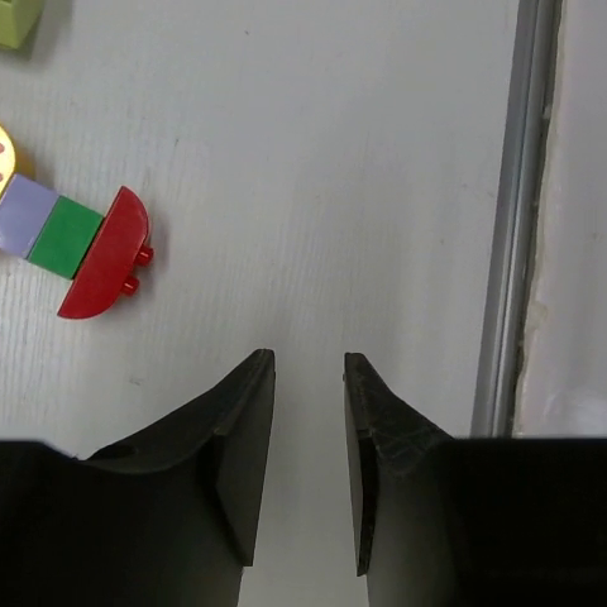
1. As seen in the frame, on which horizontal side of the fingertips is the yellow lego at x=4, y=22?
left
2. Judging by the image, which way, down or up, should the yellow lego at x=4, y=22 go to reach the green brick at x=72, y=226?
down
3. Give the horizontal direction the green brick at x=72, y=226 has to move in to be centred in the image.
right
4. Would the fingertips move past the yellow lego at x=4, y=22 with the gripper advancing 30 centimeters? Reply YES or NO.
YES
